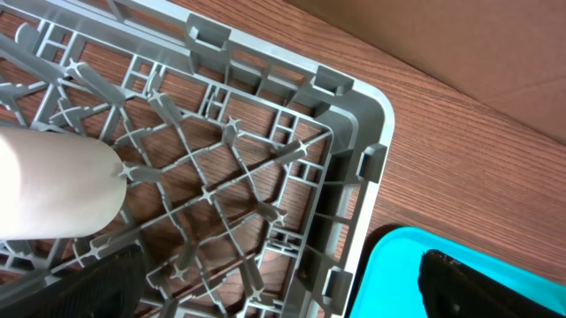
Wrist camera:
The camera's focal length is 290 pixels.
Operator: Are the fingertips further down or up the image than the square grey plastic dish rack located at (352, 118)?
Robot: down
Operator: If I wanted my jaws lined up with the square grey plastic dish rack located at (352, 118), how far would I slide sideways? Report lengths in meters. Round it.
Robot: 0.06 meters to the right
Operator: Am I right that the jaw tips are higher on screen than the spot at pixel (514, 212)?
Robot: no
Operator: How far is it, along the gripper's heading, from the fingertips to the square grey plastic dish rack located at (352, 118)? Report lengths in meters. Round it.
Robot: 0.17 meters
